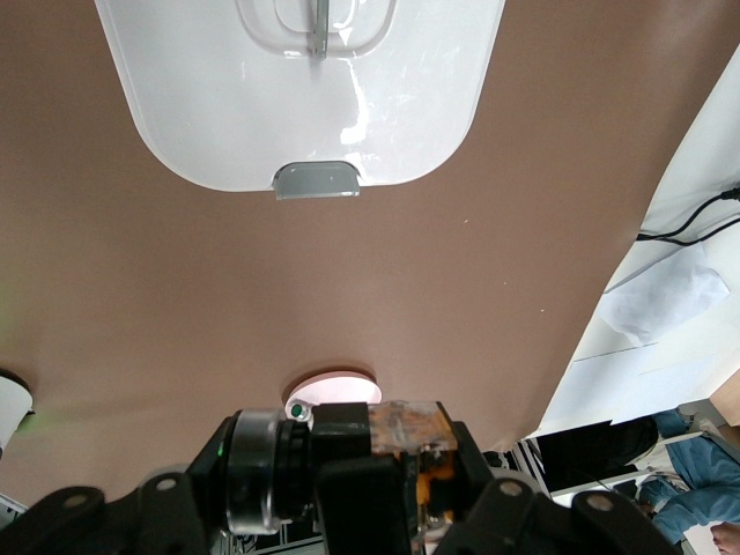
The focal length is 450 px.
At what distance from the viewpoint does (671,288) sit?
0.819 meters

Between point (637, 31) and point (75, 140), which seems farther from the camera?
point (637, 31)

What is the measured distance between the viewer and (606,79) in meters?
0.497

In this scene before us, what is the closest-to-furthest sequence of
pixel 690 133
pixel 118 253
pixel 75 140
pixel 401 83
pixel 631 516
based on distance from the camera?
pixel 631 516 < pixel 401 83 < pixel 75 140 < pixel 118 253 < pixel 690 133

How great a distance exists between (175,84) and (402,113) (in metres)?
0.149

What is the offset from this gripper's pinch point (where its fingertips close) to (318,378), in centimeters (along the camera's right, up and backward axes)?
(-8.6, -10.6, -61.9)

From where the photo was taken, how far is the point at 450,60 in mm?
296

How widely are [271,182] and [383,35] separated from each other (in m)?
0.127

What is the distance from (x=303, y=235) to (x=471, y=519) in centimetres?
49.8

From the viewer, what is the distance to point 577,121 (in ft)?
1.738

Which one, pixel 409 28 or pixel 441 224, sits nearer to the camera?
pixel 409 28

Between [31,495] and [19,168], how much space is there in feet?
2.571

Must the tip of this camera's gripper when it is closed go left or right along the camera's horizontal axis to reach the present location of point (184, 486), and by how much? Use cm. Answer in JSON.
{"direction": "left", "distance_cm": 3.6}

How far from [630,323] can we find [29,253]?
981 mm

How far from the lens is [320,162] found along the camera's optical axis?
32.9 centimetres

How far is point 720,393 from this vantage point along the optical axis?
4.286ft

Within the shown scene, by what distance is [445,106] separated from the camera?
0.318 meters

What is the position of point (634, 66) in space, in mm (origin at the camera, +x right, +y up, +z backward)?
(289, 240, -493)

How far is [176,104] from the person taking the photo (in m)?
0.280

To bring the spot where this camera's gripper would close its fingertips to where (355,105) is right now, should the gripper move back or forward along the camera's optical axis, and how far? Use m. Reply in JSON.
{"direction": "forward", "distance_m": 0.140}

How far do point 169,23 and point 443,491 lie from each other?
274mm

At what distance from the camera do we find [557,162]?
1.863 ft

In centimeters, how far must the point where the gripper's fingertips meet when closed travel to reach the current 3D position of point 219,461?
5.3

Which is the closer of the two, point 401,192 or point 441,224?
point 401,192

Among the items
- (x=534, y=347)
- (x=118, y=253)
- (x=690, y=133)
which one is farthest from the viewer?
(x=534, y=347)

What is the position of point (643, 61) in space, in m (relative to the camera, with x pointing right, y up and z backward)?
(0.299, 0.244, -0.491)

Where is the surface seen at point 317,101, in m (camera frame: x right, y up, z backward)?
(-0.037, 0.120, -0.297)
